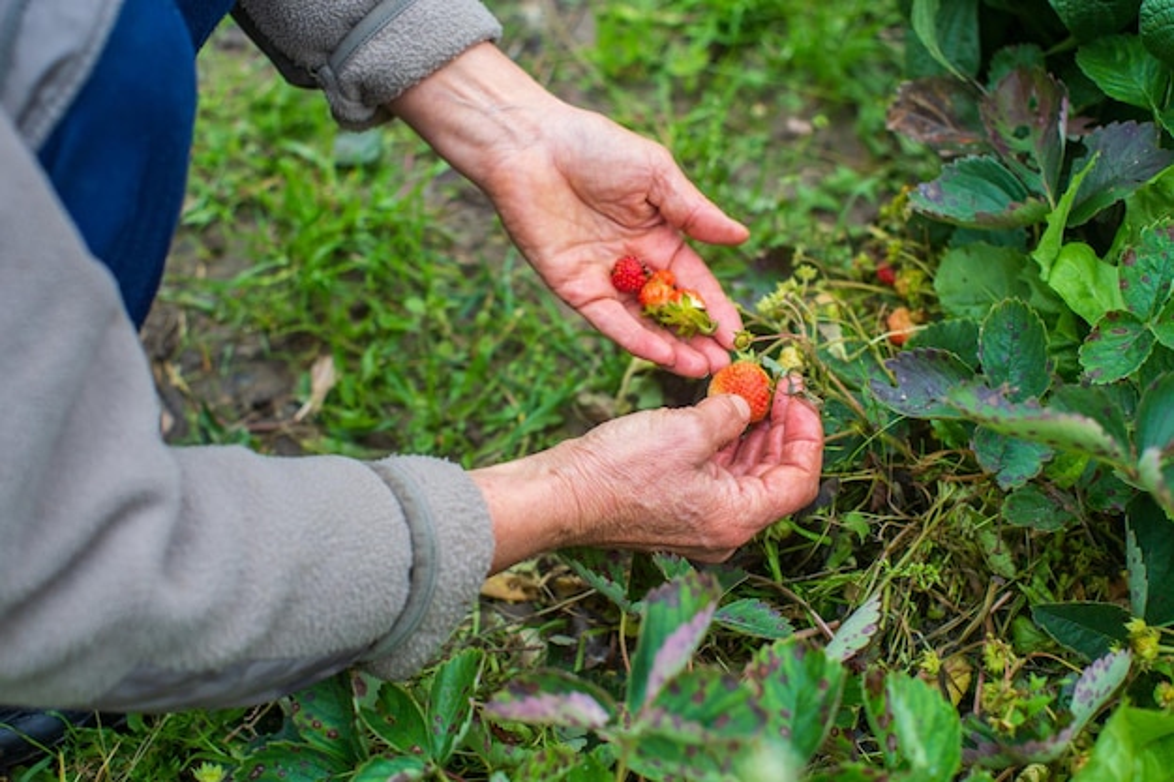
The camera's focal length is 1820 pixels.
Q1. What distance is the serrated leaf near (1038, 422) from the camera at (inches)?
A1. 34.0 in

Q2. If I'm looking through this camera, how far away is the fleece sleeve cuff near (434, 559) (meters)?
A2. 0.899 m

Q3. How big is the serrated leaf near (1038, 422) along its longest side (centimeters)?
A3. 8.9 cm

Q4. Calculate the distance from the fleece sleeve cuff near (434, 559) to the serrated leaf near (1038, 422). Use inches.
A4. 11.8 in

